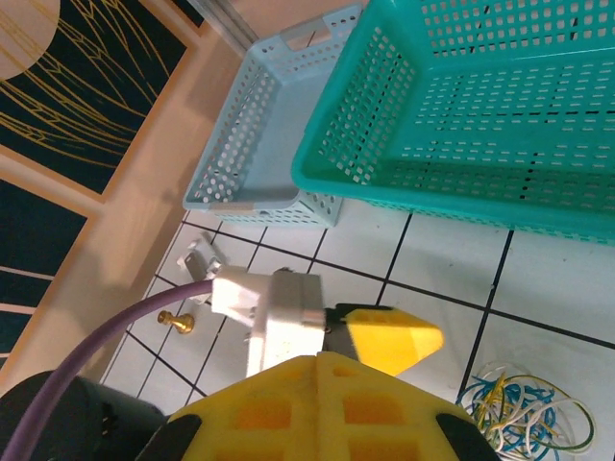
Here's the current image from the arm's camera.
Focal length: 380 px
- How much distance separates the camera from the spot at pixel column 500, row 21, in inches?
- Close to 15.1 in.
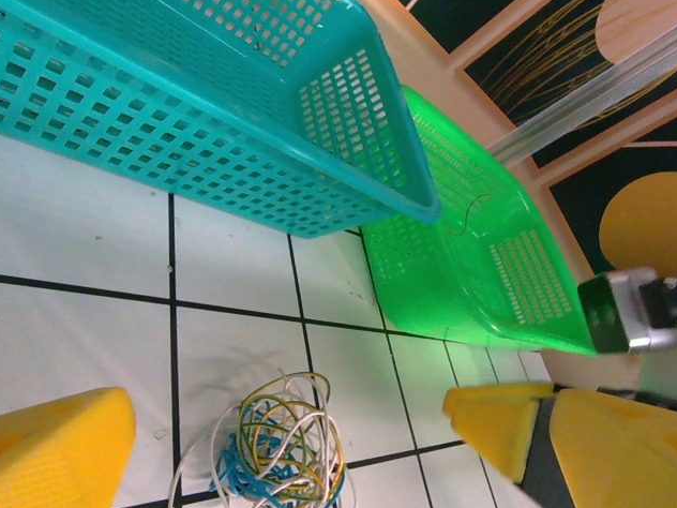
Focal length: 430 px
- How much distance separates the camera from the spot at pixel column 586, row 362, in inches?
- Close to 26.1 in.
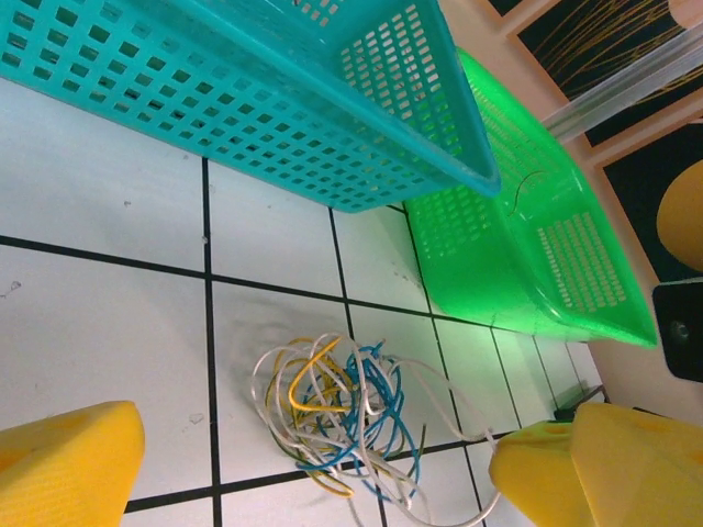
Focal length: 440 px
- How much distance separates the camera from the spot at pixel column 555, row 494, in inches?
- Close to 5.6 in.
